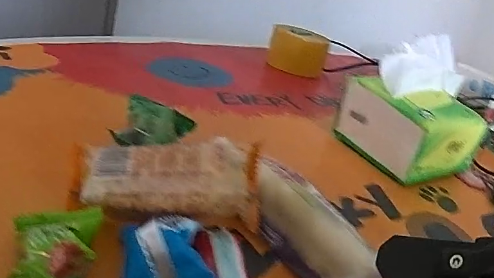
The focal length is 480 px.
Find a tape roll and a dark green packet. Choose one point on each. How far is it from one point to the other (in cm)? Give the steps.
Tape roll: pixel (296, 49), depth: about 56.8 cm
Dark green packet: pixel (153, 121), depth: about 31.0 cm
Gap across the image: about 21.3 cm
Depth gap = 56.8 - 31.0 = 25.8 cm
Total distance = sqrt(gap across the image^2 + depth gap^2) = sqrt(21.3^2 + 25.8^2) = 33.5 cm
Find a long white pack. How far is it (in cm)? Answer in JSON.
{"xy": [317, 242], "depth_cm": 23.6}
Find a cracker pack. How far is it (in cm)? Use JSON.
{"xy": [166, 178], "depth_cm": 23.6}
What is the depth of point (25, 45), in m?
0.503
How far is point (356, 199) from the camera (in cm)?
33.9
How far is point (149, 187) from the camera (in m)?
0.234
